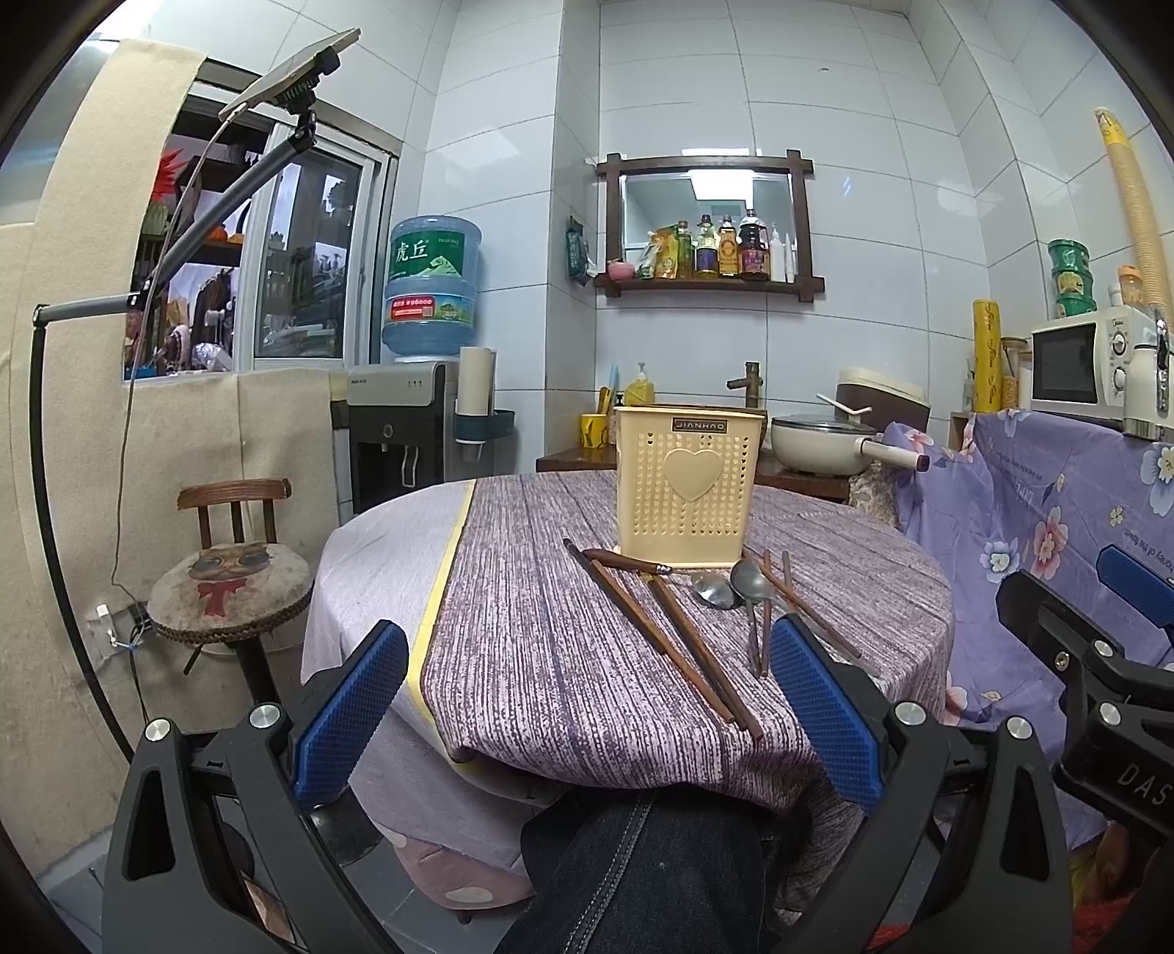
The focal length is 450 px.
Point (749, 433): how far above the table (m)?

0.137 metres

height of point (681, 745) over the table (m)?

0.000 metres

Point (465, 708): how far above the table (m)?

0.000 metres

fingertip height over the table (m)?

0.106 metres

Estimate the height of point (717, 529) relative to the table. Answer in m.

0.040 metres

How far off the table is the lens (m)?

0.168 metres

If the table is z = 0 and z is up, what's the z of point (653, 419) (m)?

0.146 metres

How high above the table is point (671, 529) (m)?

0.040 metres

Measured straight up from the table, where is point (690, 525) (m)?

0.045 metres

